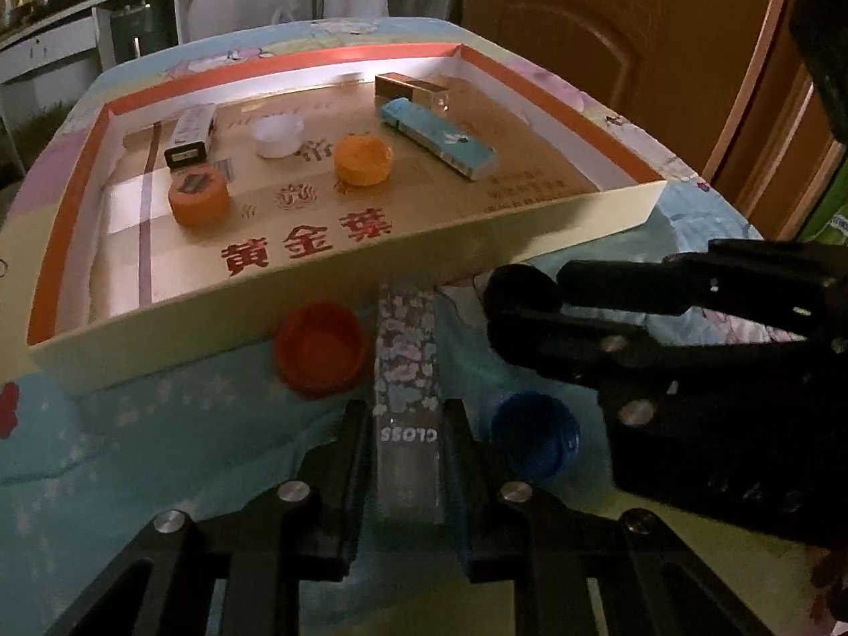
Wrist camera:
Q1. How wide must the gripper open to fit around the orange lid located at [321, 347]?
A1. approx. 3.1 cm

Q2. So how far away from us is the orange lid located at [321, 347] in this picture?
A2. approx. 13.4 cm

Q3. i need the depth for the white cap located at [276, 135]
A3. approx. 20.7 cm

